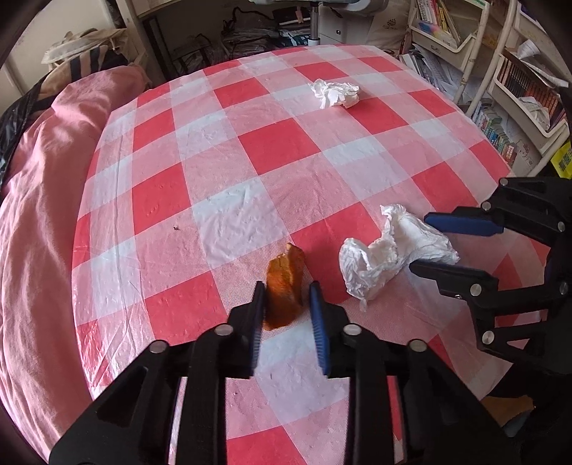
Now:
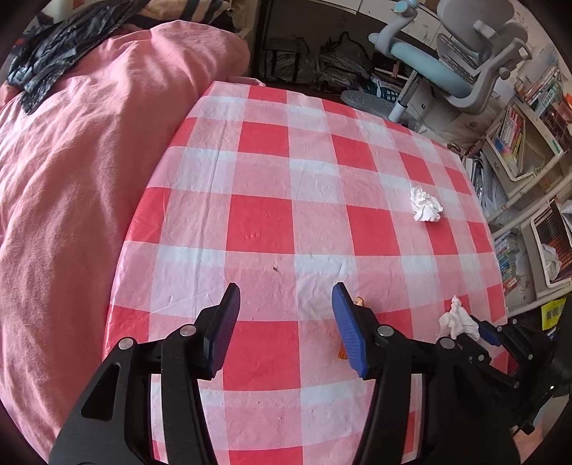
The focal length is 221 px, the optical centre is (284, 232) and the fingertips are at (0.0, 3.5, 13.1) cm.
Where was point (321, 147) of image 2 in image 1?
[205, 105]
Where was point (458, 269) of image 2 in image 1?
[417, 139]
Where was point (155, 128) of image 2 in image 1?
[74, 175]
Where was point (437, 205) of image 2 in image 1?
[351, 87]
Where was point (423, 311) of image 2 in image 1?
[384, 197]
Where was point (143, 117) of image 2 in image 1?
[61, 173]
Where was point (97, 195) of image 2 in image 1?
[46, 249]
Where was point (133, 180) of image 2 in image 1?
[68, 223]
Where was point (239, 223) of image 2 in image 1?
[140, 206]
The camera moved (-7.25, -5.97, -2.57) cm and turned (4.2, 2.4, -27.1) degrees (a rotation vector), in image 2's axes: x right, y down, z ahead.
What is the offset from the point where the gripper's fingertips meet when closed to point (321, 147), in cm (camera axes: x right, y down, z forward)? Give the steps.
Match in image 1: (205, 105)
Lens distortion: too large to triangulate
Estimated depth ~ 25.0 cm
Right of the camera ~ 4.5 cm
Down from the camera ~ -10.2 cm
Offset = (right, down, depth) - fingertips = (4.5, -10.2, 25.0) - (0.0, 3.5, 13.1) = (4.5, -13.7, 11.9) cm
Between the fingers? no
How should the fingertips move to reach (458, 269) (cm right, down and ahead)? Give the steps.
Match in image 1: (417, 139)
Lens distortion: too large to triangulate
Estimated depth ~ 21.6 cm
Right of the camera ~ 22.5 cm
Down from the camera ~ 4.8 cm
Offset = (right, down, depth) - fingertips = (22.5, 4.8, 21.6) - (0.0, 3.5, 13.1) = (22.5, 1.3, 8.5) cm
Between the fingers? no
